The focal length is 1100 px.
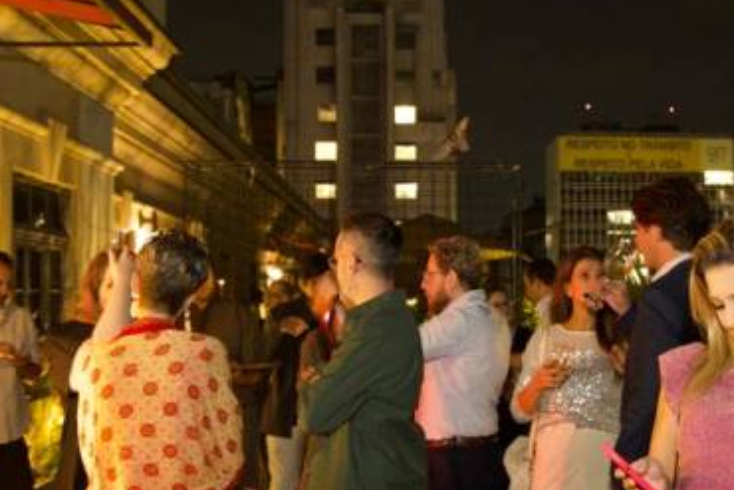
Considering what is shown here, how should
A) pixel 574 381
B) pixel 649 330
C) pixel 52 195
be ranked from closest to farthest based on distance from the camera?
1. pixel 649 330
2. pixel 574 381
3. pixel 52 195

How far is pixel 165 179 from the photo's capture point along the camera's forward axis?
50.1ft

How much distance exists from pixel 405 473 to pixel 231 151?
46.0 ft

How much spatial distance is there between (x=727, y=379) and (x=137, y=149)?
458 inches

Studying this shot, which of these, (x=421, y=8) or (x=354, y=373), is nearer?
(x=354, y=373)

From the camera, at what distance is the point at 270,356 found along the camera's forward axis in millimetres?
7559

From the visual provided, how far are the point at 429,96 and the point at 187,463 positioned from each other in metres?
66.1

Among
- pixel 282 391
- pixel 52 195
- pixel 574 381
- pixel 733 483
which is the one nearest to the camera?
pixel 733 483

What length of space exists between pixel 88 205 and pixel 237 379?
384cm

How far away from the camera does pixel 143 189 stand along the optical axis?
13961 mm

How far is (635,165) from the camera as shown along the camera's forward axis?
51707 mm

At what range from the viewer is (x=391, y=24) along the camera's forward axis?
68.5m

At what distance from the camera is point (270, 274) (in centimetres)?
1495

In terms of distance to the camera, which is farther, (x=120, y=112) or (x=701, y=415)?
(x=120, y=112)

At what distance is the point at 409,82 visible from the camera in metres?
69.0

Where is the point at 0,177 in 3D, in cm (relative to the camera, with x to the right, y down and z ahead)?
(-275, -51, 859)

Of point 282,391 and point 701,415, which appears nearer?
point 701,415

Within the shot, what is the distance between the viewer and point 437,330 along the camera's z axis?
204 inches

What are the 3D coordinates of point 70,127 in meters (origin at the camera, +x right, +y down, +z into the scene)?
(-2.63, -1.05, 10.10)

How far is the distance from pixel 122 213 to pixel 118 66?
6.99 feet

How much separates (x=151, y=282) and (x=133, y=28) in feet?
11.5

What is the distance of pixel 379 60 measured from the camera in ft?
225

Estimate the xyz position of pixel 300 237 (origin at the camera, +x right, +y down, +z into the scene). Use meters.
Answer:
(-0.99, -0.12, 16.71)
